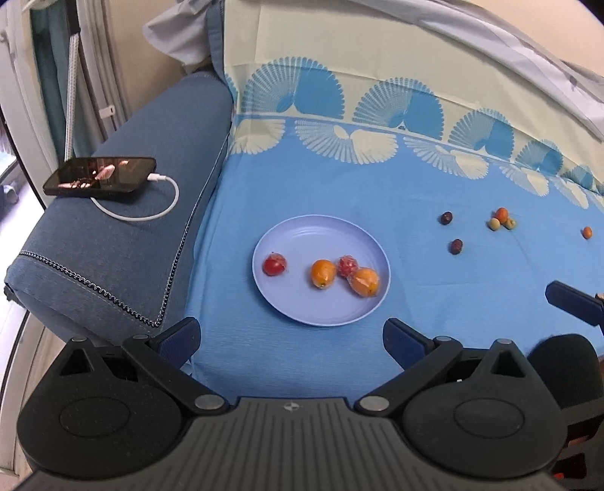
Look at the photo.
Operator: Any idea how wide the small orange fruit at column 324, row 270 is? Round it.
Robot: 0.03m
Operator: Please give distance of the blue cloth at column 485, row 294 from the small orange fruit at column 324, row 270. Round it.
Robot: 0.29m
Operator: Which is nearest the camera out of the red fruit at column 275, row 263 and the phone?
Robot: the phone
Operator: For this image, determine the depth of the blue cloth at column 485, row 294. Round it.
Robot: 0.39m
